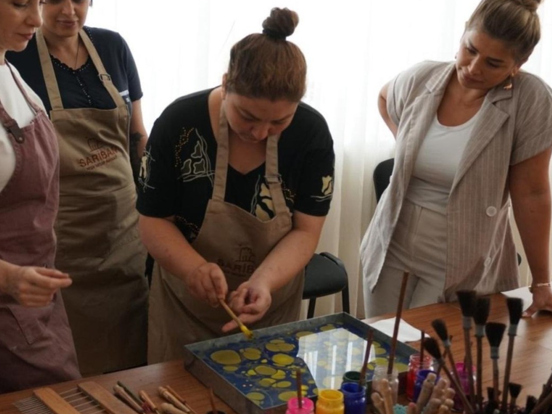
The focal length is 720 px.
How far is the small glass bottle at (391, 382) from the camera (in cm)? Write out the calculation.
Opposite edges: (395, 366), (395, 403)
Real size across the line of sight ≈ 7.2 cm
Size in pixels = 403 - 366 = 37 px
Distance from the camera = focal length · real size / size in pixels = 720 · 7.2 / 37 = 140.1 cm
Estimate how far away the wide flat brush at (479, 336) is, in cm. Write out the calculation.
Opposite edges: (487, 296), (479, 406)
Real size across the line of sight ≈ 17.9 cm
Size in pixels = √((487 - 479)² + (406 - 296)²) = 110 px
Distance from the camera = focal length · real size / size in pixels = 720 · 17.9 / 110 = 117.2 cm
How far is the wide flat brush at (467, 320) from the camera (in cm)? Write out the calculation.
Opposite edges: (473, 291), (473, 403)
Real size across the line of sight ≈ 18.5 cm
Size in pixels = 403 - 291 = 112 px
Distance from the camera = focal length · real size / size in pixels = 720 · 18.5 / 112 = 118.9 cm
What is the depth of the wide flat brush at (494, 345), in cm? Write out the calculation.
Opposite edges: (501, 322), (494, 400)
Real size across the line of sight ≈ 12.4 cm
Size in pixels = √((501 - 494)² + (400 - 322)²) = 78 px
Distance from the camera = focal length · real size / size in pixels = 720 · 12.4 / 78 = 114.5 cm
